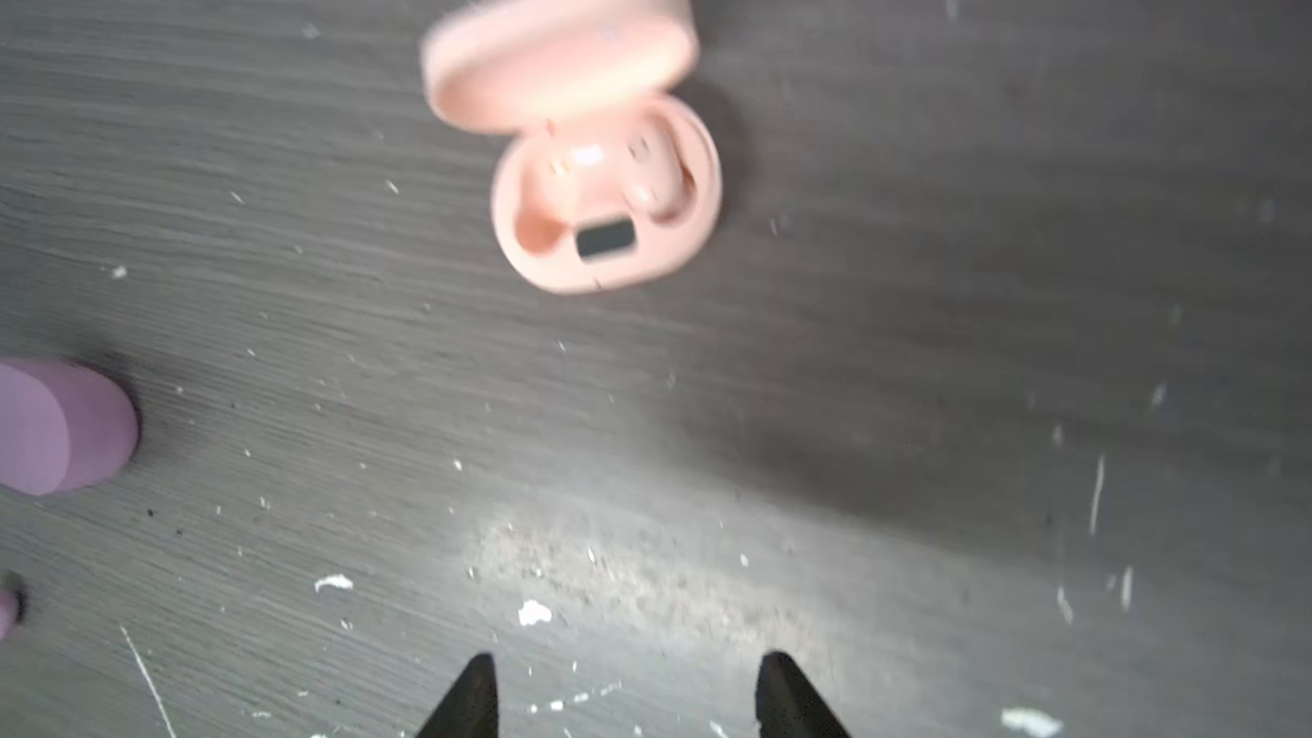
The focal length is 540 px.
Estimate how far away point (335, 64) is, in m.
0.17
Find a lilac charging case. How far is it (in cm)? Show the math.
Location: (44, 419)
Edge pixels: (44, 360), (44, 494)
Apparent size = 494 - 360 = 134 px
Physical size ≈ 4.4 cm
Distance from the camera = focal length × physical size / apparent size = 540 × 4.4 / 134 = 17.7 cm
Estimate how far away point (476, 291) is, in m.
0.16
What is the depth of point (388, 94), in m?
0.17
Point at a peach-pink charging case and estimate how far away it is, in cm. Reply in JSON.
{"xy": [562, 58], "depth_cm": 11.5}
